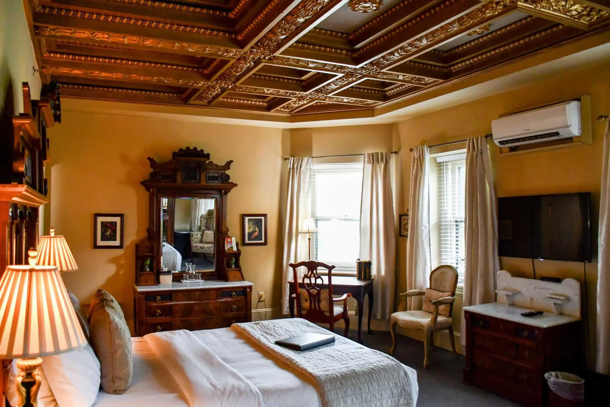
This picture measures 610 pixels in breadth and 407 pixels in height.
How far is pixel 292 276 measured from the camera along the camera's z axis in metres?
6.22

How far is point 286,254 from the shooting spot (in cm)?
629

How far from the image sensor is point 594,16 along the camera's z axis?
3242 millimetres

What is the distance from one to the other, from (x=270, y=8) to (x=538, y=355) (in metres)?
3.30

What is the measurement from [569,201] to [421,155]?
193cm

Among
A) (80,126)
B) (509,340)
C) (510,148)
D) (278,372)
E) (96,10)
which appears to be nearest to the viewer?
(278,372)

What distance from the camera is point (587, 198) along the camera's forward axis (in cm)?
378

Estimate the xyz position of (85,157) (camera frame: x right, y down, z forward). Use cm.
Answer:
(-260, -55, 548)

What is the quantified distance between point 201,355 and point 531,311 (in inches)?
110

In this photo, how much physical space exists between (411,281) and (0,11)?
4.74 meters

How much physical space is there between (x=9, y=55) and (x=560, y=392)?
4194 mm

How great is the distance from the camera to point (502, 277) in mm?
4410

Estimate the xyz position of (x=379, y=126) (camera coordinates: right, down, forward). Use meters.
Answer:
(1.01, -1.04, 6.24)

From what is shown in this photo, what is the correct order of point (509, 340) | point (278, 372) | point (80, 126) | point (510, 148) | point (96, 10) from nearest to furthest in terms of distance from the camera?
point (278, 372) < point (96, 10) < point (509, 340) < point (510, 148) < point (80, 126)

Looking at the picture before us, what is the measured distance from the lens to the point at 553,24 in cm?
362

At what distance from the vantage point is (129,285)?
5.60 metres

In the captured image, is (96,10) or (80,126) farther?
(80,126)

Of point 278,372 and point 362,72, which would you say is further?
point 362,72

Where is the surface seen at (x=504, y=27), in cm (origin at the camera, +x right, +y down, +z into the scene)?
(167, -147, 387)

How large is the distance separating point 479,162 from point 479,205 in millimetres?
449

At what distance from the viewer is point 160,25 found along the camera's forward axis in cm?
351

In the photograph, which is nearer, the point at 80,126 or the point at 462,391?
the point at 462,391

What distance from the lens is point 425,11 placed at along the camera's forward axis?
11.1 feet
